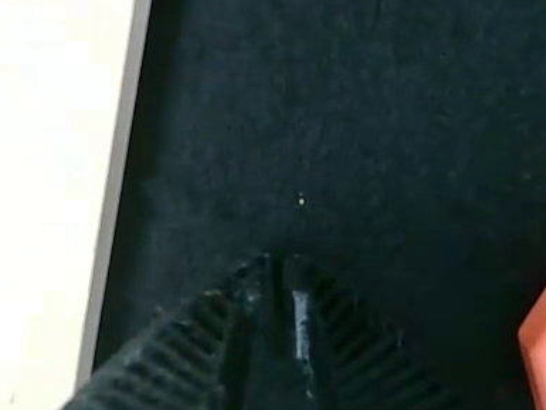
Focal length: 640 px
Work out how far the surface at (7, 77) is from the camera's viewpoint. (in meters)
0.115 meters
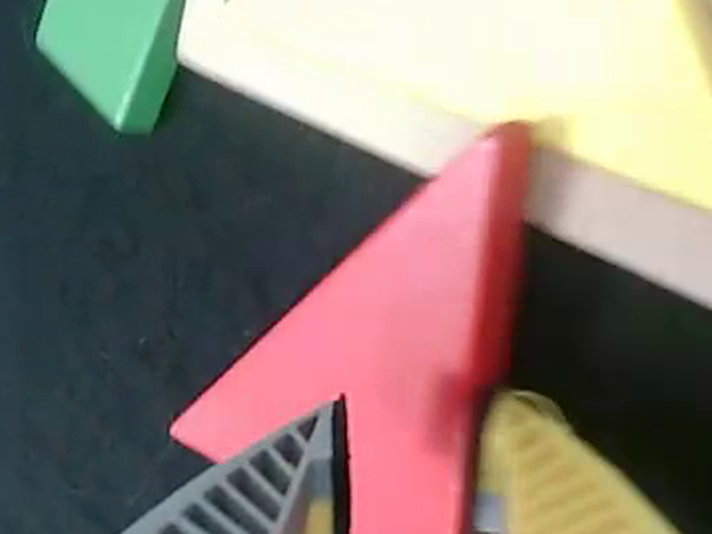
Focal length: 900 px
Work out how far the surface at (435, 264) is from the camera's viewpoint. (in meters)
0.126 meters
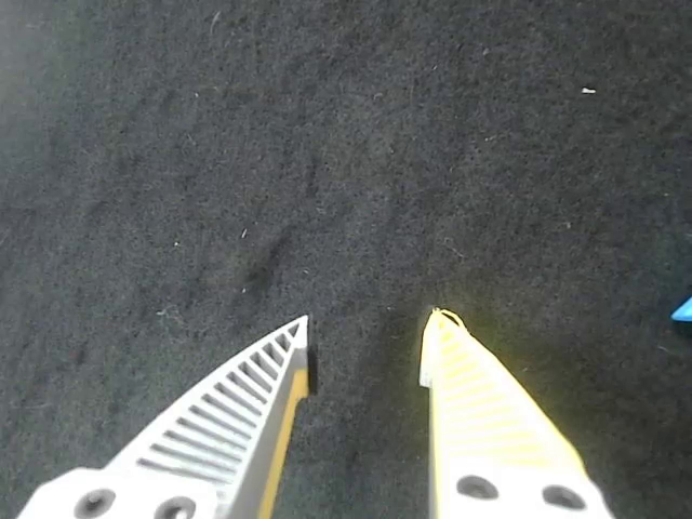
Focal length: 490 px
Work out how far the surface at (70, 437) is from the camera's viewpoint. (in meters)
0.160 meters
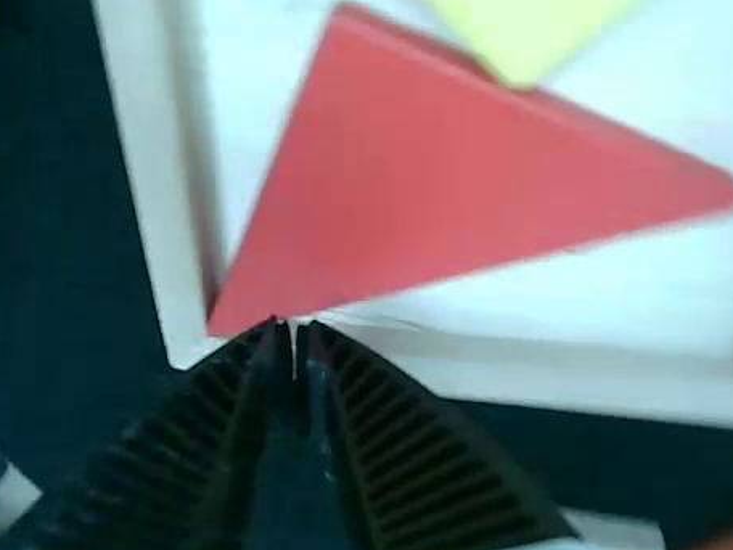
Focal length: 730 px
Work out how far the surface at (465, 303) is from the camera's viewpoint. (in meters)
0.139 meters
